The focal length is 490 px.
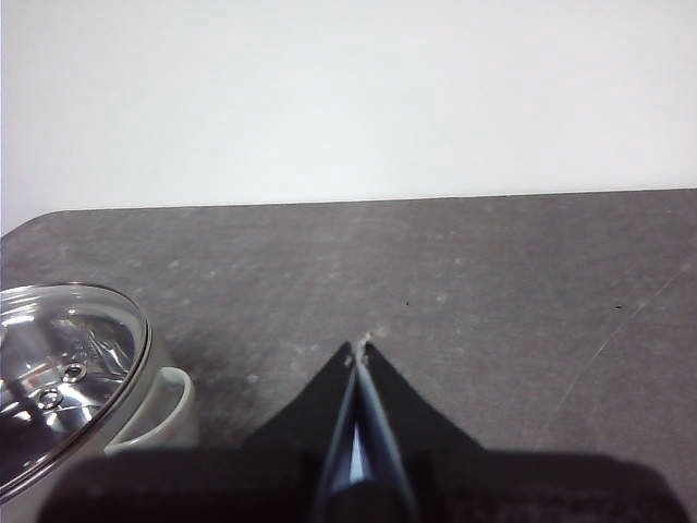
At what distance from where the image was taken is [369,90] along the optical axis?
74.5 centimetres

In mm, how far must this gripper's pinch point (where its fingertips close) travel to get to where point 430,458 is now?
74

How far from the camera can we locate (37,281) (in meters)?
0.747

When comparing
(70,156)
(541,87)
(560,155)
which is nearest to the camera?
(541,87)

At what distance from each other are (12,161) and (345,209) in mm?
663

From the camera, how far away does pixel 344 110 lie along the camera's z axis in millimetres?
769

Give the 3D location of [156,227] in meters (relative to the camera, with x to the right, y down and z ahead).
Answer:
(-0.350, -0.057, 0.857)

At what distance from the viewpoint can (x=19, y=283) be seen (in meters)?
0.749

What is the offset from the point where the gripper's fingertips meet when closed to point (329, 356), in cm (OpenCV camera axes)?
(-2.9, 7.6, 38.5)

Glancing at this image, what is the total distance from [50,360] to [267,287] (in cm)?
26.4

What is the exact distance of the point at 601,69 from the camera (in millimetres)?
664

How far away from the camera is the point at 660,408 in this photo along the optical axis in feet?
1.344

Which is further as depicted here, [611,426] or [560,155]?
[560,155]

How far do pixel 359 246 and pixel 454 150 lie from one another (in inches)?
8.69

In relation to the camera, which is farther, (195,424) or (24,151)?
(24,151)

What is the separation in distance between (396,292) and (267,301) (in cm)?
16.4

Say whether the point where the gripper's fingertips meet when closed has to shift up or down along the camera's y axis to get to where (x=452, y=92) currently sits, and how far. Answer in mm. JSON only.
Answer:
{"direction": "up", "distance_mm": 272}

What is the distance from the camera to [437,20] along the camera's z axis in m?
0.676

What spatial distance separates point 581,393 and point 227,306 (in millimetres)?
412

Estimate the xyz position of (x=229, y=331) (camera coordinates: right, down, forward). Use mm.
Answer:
(-151, 84, 577)

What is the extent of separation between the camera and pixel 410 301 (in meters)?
0.580

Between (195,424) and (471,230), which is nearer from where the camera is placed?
(195,424)

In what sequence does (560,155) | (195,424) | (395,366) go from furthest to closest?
1. (560,155)
2. (395,366)
3. (195,424)

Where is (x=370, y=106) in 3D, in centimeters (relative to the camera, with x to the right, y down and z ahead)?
(2.1, -23.7, 75.7)

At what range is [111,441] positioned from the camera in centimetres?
30.4

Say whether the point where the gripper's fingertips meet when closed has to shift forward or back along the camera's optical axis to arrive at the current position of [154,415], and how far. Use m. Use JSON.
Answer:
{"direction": "forward", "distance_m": 0.200}

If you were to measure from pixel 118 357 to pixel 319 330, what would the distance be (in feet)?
0.682
